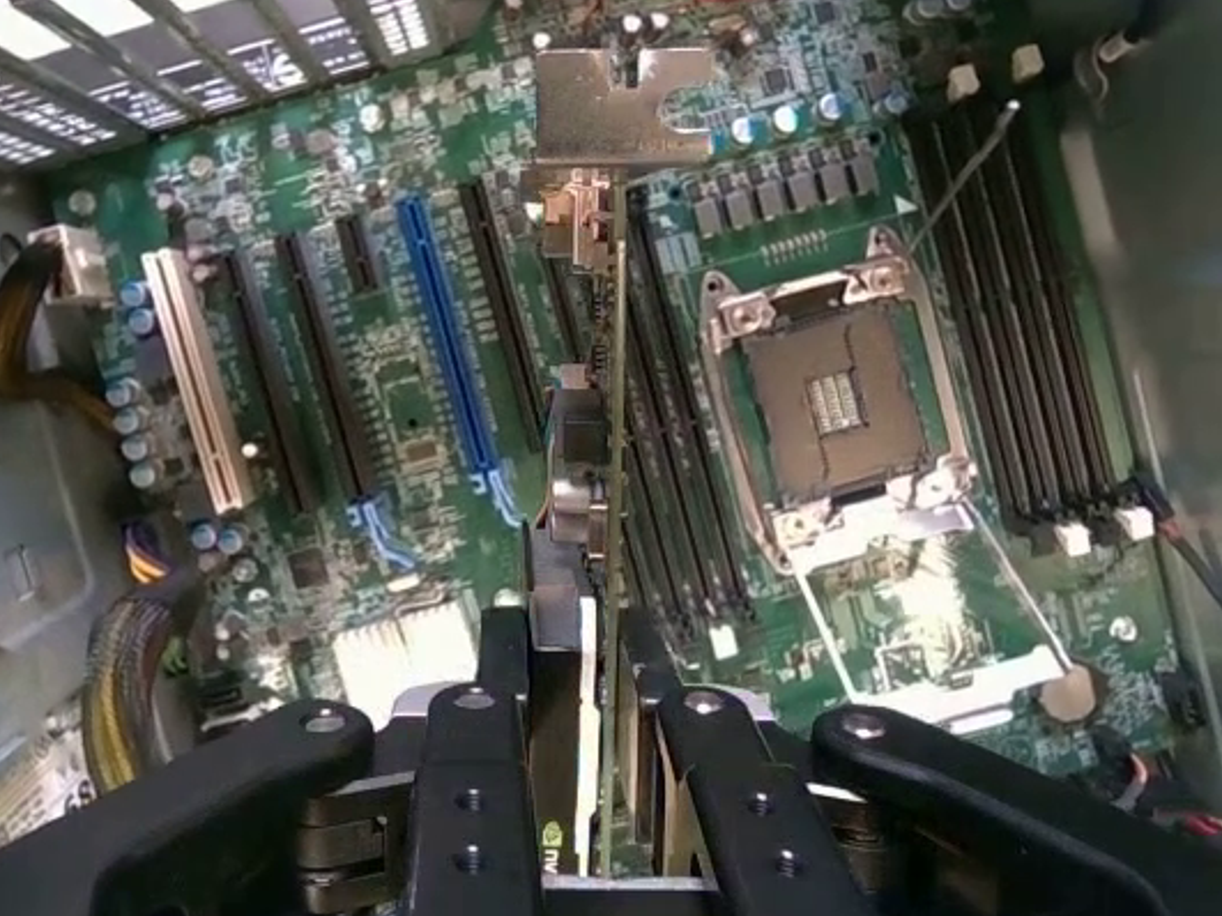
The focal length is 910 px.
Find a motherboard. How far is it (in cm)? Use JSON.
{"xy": [880, 512], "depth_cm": 28.9}
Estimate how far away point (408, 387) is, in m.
0.298
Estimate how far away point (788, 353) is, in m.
0.292
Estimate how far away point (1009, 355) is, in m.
0.288
